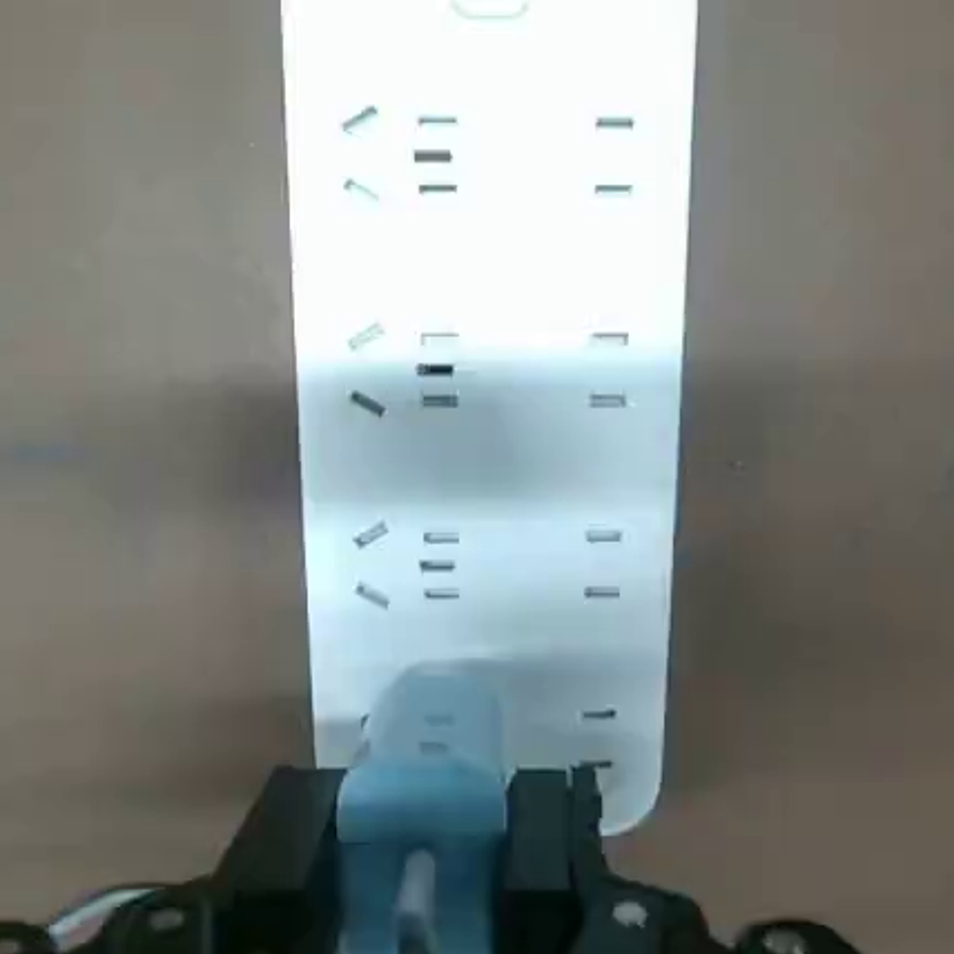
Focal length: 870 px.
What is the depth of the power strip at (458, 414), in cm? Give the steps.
Real size ≈ 8.0 cm
Endpoints: (299, 414), (678, 414)
Apparent size = 678 - 299 = 379 px
Depth = focal length × real size / apparent size = 870 × 8.0 / 379 = 18.4 cm
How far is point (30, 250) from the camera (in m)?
0.18
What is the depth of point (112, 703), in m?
0.21
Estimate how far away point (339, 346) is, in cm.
17.7
